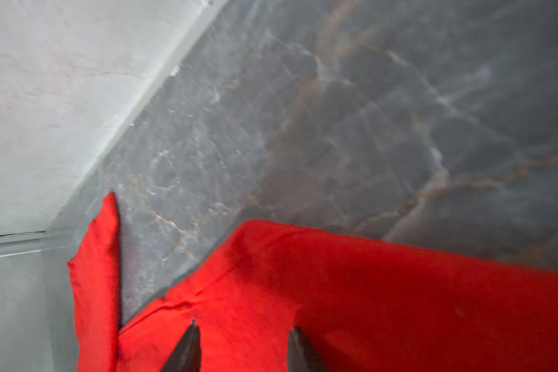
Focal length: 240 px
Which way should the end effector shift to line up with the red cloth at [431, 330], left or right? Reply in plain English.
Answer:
The red cloth at [431, 330]? right.
